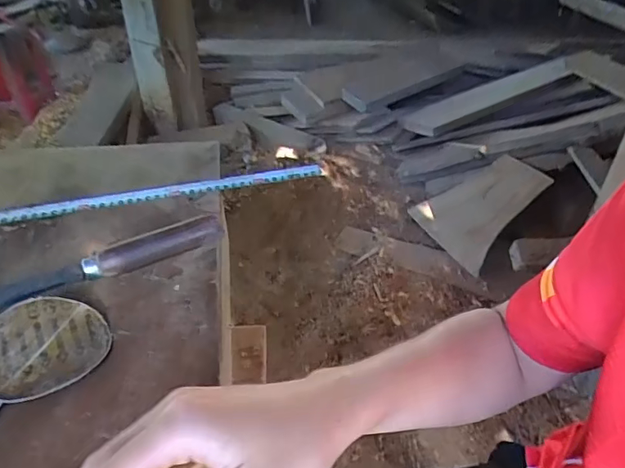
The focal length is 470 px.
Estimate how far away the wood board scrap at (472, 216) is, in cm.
157.0
